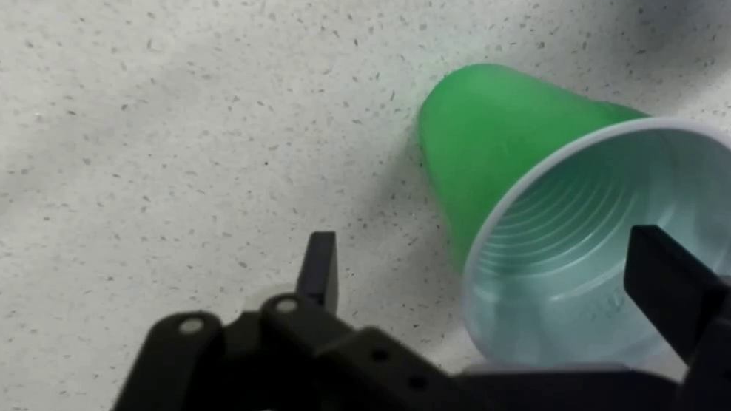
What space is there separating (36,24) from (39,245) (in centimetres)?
10.1

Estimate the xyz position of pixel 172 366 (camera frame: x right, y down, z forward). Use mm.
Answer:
(-34, 28, 96)

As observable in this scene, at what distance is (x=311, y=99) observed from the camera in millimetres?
237

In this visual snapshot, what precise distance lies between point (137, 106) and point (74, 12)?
0.041 metres

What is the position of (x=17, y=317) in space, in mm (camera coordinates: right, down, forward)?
(-169, 54, 269)

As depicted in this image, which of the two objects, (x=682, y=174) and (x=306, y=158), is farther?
(x=306, y=158)

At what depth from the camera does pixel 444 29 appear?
0.759ft

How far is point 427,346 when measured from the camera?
1.072 ft

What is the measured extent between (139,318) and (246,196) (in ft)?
0.293

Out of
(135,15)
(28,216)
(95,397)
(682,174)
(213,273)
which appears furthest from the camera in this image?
(95,397)

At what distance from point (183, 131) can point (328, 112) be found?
0.063 meters

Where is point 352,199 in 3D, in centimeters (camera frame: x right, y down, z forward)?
(-0.6, -0.3, 26.7)

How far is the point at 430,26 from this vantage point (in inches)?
9.04

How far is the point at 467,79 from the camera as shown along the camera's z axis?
226 millimetres

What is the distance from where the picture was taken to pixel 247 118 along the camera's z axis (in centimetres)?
23.7

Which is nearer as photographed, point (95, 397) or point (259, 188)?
point (259, 188)

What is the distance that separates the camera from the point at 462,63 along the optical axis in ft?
0.789

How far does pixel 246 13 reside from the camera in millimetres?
215

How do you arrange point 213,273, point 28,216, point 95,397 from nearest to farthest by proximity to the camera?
point 28,216 → point 213,273 → point 95,397

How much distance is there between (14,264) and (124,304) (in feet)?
0.169

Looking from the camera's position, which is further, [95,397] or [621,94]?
[95,397]

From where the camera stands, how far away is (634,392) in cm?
8.7

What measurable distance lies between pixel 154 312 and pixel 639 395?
248 millimetres
